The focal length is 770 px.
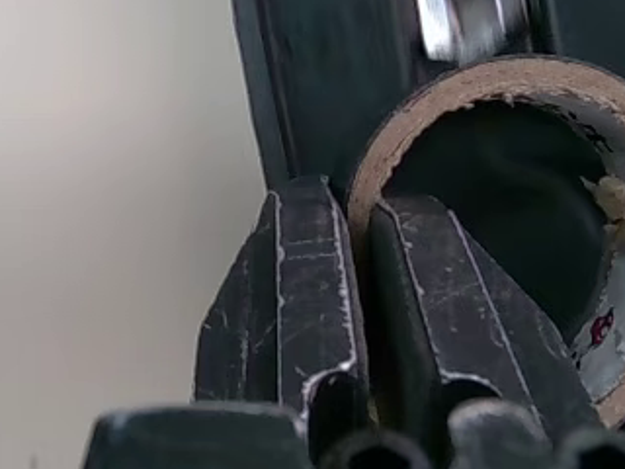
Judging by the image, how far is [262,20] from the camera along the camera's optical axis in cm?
12.0

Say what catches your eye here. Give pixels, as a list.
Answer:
- tape ring [530, 231]

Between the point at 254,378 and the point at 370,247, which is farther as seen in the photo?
the point at 370,247

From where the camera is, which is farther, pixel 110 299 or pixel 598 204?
pixel 110 299

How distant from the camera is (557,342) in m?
0.069

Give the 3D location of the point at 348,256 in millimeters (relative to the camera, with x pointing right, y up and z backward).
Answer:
(4, -2, -79)

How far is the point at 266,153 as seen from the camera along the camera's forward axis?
0.119m

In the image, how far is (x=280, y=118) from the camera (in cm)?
11.9

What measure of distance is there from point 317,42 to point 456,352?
2.72 inches

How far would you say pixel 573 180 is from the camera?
109 millimetres

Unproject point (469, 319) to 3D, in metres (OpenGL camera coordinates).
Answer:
(0.014, -0.007, -0.070)

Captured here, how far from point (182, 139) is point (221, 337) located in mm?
82

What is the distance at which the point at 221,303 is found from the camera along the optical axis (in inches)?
3.00

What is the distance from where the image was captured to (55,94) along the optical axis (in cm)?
15.2

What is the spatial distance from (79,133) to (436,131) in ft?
0.245

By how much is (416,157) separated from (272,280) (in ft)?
0.139

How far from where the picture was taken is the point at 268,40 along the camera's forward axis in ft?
0.396

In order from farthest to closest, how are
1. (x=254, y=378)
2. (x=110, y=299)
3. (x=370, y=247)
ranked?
1. (x=110, y=299)
2. (x=370, y=247)
3. (x=254, y=378)
